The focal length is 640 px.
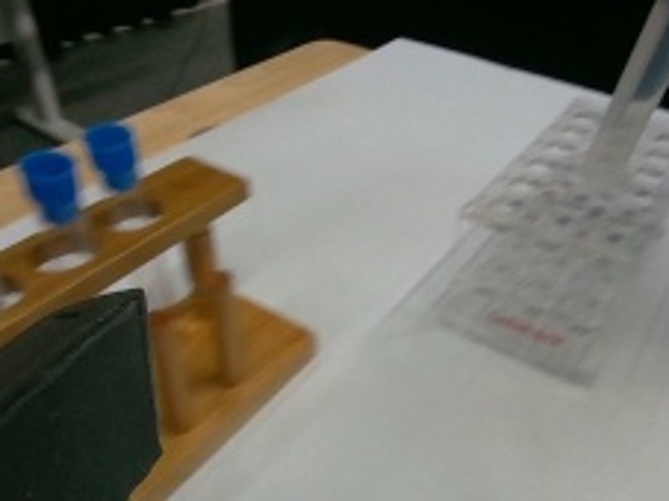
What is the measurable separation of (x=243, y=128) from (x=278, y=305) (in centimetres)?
20.9

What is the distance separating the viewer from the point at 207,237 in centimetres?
28.4

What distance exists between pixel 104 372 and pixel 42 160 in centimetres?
15.2

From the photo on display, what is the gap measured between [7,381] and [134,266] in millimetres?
175

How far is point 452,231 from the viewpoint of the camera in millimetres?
395

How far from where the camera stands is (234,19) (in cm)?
154.6

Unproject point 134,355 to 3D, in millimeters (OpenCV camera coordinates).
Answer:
(-25, 13, 83)

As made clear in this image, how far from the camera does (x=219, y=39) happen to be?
2.50 metres

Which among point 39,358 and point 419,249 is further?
point 419,249

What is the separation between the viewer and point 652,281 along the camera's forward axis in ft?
1.16

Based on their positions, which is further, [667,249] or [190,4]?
[190,4]

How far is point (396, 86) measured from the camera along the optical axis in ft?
1.88

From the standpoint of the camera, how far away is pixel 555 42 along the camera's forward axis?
1083 millimetres

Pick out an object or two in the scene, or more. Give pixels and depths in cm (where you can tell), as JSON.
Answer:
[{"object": "tube", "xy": [643, 63], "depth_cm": 22.2}, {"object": "clear tray", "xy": [585, 193]}]

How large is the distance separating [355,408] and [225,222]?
0.17m

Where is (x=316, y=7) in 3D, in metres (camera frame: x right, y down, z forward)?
(-0.037, -0.574, 1.567)

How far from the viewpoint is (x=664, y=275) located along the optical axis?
1.174 feet

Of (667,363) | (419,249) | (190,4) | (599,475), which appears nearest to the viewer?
(599,475)
